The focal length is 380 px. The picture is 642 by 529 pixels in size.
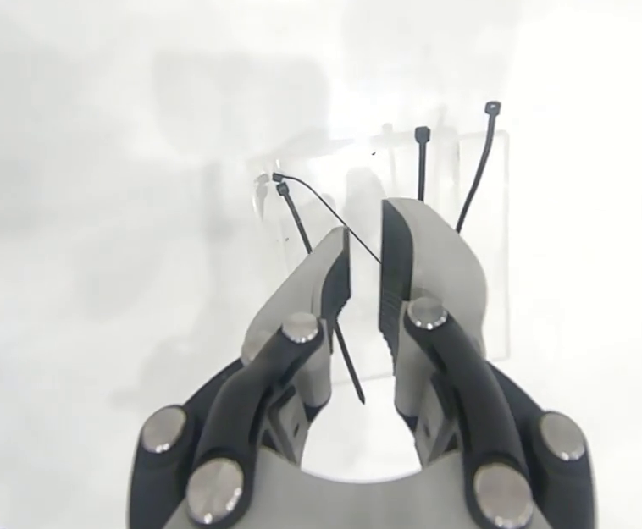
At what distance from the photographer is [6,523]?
0.723 feet

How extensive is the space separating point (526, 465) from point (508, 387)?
1.7 cm

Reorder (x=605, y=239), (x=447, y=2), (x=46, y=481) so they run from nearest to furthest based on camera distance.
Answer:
(x=447, y=2) → (x=605, y=239) → (x=46, y=481)

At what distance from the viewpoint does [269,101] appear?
0.518 feet

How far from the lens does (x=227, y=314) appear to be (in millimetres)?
188

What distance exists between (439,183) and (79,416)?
0.669ft

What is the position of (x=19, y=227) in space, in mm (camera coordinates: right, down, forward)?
(-126, -18, 174)

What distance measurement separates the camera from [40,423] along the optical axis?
0.668 feet

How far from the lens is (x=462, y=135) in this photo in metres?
0.161

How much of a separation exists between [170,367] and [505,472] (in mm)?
170

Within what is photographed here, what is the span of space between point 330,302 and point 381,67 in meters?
0.110

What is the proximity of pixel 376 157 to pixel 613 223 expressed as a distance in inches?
4.95

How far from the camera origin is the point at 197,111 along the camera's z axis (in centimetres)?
15.9

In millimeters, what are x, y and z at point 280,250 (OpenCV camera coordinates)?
(-17, -8, 179)

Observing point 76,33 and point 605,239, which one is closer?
point 76,33

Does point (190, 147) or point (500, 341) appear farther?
point (500, 341)

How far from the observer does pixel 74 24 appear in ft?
0.488

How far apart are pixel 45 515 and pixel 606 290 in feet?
1.009

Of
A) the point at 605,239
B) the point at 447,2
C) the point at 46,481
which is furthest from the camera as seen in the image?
the point at 46,481

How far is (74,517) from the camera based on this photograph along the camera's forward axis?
0.725ft

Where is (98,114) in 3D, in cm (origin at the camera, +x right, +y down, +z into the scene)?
(-9.0, -6.3, 15.9)

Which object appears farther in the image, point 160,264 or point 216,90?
point 160,264

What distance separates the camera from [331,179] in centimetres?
16.8
